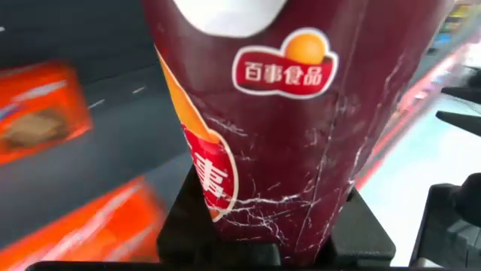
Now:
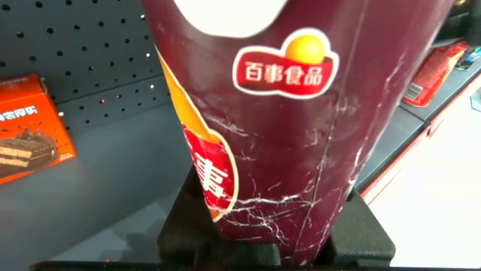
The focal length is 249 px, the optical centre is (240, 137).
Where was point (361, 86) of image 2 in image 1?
on the gripper
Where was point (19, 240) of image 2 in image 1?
[43, 194]
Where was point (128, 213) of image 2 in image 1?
[129, 175]
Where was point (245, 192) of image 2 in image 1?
on the gripper
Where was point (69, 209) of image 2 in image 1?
[81, 173]
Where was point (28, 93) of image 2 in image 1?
[48, 78]
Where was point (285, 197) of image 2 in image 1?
on the gripper
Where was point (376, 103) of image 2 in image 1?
on the gripper
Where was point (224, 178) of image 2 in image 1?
on the gripper
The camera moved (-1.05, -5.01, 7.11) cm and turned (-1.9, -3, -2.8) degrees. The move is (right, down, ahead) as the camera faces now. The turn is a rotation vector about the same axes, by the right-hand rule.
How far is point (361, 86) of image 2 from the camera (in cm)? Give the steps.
In image 1: it moves with the camera, so can't triangulate
Depth ~ 3.9 cm
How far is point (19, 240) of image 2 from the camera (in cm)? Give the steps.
In image 1: (43, 194)
Lens distortion: small
Without the rotation = (43, 194) rotated by (1.9, 3, 2.8) degrees = (62, 174)
Shift in y = 174 - 240 = -66 px
Pixels from centre = 174 - 137 = 37 px
Depth = (focal length * move down - pixels from centre * move ahead) / shift = (249 * (-5.01) - 37 * 7.11) / (-66) = (-1247.49 - 263.07) / (-66) = -1510.56 / (-66) = 22.9 cm
